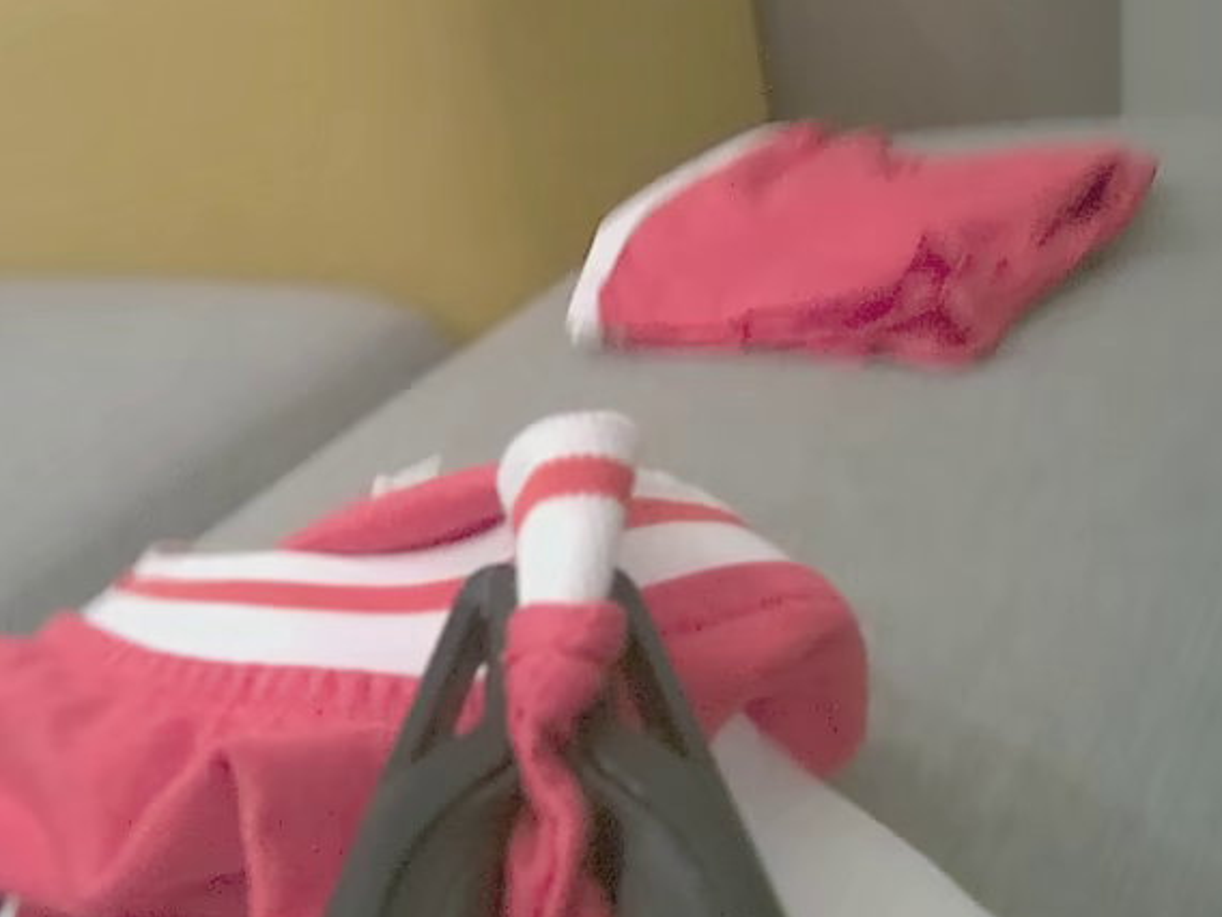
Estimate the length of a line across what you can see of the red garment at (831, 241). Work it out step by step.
Real size ≈ 16.7 cm
Edges: (601, 229), (1089, 255)
Apparent size = √((1089 − 601)² + (255 − 229)²) = 489 px
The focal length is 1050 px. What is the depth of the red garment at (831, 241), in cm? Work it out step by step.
Distance = focal length × real size / apparent size = 1050 × 16.7 / 489 = 35.9 cm
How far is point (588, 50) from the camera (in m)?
0.623
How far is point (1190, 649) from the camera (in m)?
0.204
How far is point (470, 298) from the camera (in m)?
0.688
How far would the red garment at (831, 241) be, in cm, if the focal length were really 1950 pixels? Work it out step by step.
Distance = focal length × real size / apparent size = 1950 × 16.7 / 489 = 66.6 cm
